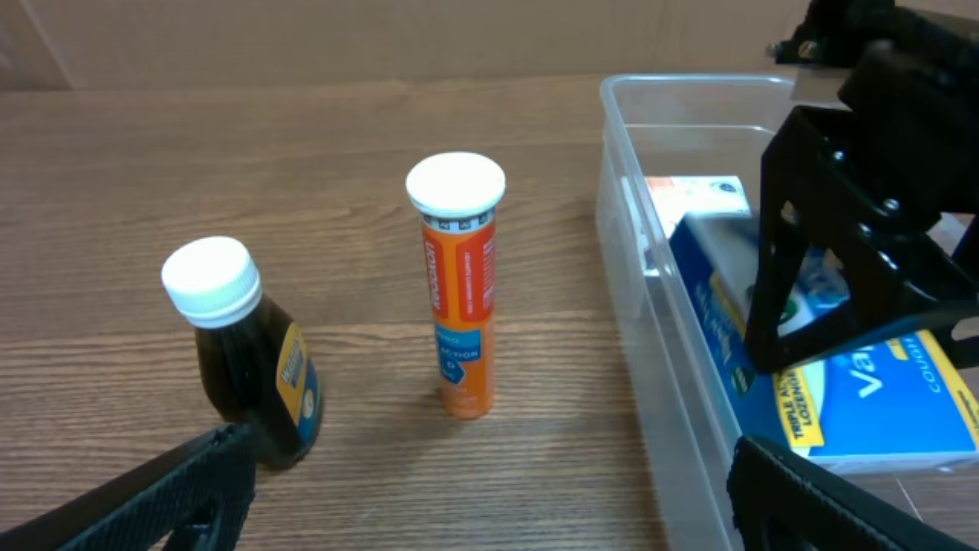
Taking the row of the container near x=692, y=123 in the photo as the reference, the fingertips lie below it.
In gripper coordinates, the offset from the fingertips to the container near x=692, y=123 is 13.7 cm to the right, 1.8 cm up and 28.2 cm forward.
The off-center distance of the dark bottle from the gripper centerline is 9.1 cm to the left.
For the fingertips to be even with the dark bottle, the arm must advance 8.7 cm.
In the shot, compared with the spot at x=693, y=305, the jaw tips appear lower.
